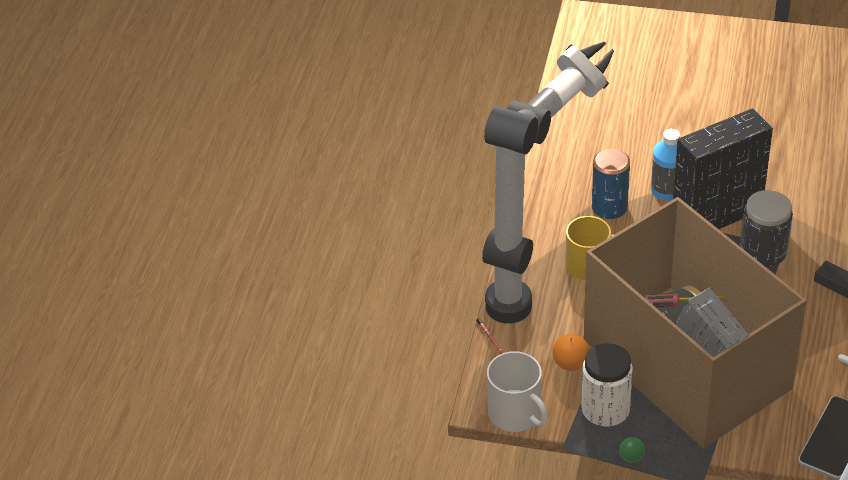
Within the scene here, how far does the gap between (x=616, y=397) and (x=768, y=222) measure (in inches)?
17.80

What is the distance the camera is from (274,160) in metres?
4.721

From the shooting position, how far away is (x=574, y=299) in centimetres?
319.3

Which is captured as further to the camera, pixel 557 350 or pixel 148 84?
pixel 148 84

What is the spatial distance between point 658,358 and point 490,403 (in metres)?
0.283

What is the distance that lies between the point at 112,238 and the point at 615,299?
192.6 centimetres

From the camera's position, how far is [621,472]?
13.058ft

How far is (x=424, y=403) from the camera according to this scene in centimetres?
413.8

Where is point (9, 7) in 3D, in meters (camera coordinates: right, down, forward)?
(-1.186, -0.665, 5.214)

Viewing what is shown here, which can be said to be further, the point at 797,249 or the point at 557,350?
the point at 797,249

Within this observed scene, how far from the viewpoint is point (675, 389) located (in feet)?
9.639

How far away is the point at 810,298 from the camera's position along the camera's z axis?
317.1cm

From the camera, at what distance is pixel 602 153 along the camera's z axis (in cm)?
327.1

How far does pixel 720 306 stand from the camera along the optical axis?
9.338ft

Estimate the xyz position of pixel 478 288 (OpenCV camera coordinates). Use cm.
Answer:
(13.1, 11.6, 437.7)

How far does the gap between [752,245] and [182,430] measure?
151.0 cm

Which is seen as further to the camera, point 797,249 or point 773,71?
point 773,71

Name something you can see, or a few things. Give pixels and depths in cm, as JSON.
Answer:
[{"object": "jar", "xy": [606, 384], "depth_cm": 291.4}, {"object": "box", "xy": [710, 323], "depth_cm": 282.8}]
